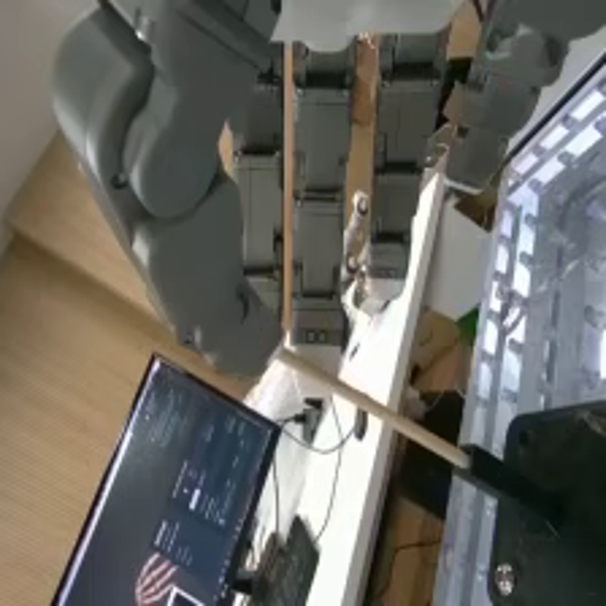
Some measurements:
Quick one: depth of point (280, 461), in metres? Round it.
Approximately 1.07 metres.
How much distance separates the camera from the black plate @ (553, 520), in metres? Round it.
It's roughly 0.15 metres from the lens.
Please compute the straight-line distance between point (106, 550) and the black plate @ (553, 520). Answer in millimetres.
My estimate is 871 millimetres.
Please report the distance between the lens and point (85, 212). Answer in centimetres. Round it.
About 242 centimetres.
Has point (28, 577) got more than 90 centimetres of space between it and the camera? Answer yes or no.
yes
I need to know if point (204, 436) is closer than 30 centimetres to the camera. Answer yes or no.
no
